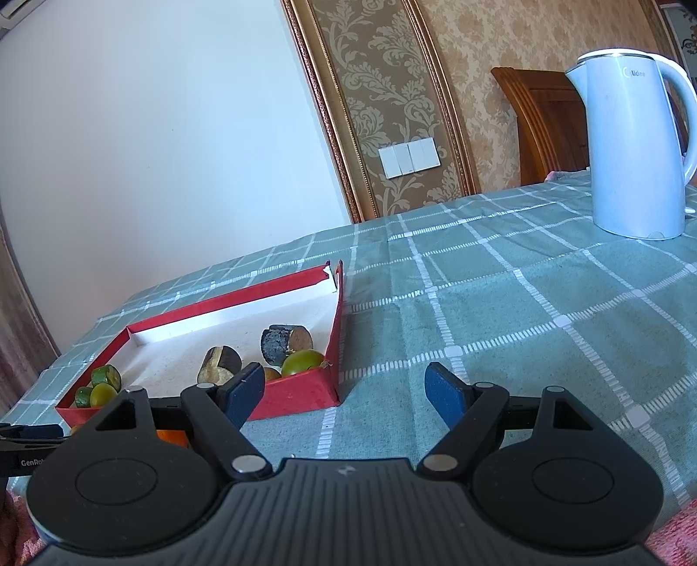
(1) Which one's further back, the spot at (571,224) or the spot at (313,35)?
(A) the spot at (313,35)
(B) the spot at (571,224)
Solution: A
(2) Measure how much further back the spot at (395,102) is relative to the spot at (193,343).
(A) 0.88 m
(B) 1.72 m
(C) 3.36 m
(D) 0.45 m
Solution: D
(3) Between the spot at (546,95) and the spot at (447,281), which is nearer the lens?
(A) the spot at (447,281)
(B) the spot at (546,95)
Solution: A
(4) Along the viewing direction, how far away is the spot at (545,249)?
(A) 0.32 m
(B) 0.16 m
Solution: A
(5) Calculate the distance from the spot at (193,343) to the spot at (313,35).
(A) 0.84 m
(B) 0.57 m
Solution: A
